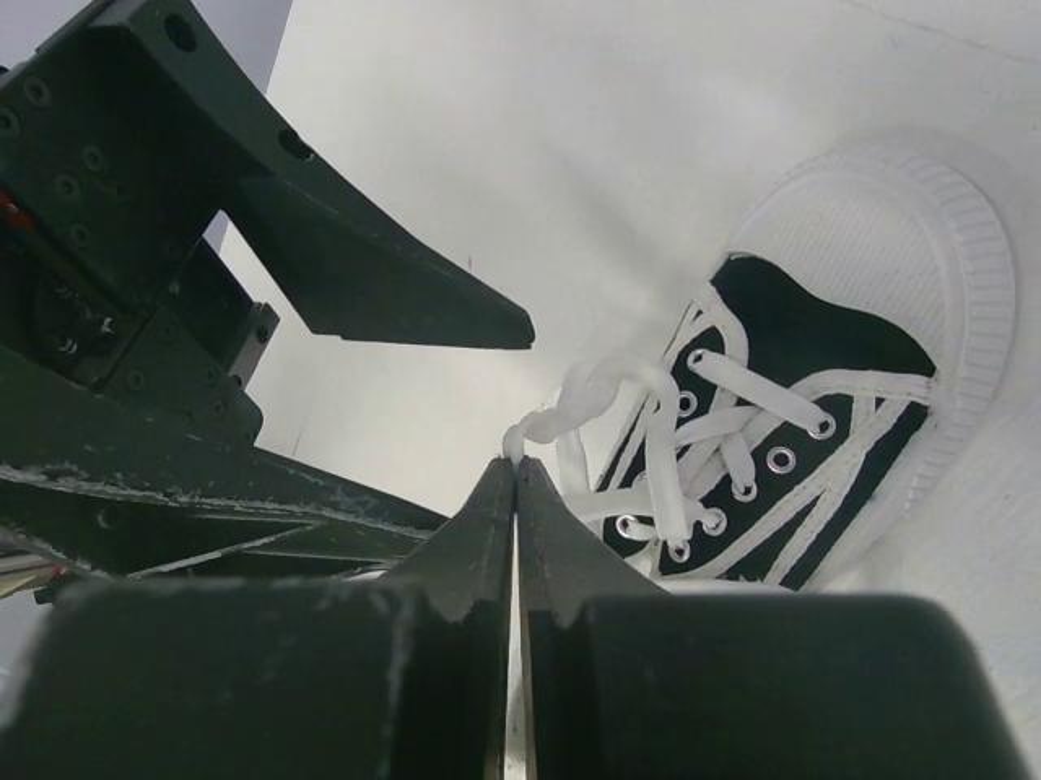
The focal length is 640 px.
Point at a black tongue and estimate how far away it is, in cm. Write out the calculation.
Location: (801, 333)
Endpoints: (795, 382), (833, 305)
Span in pixels = sqrt((833 - 795)^2 + (382 - 305)^2) = 86 px
True span: about 2.7 cm
Depth = focal length * true span / span in pixels = 640 * 2.7 / 86 = 20.1 cm
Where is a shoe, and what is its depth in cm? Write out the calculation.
Location: (825, 377)
Endpoints: (707, 283), (912, 510)
Span in pixels = sqrt((912 - 707)^2 + (510 - 283)^2) = 306 px
True span: about 9.8 cm
Depth = focal length * true span / span in pixels = 640 * 9.8 / 306 = 20.5 cm
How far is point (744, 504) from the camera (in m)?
0.199
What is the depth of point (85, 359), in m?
0.145
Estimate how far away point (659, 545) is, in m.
0.203
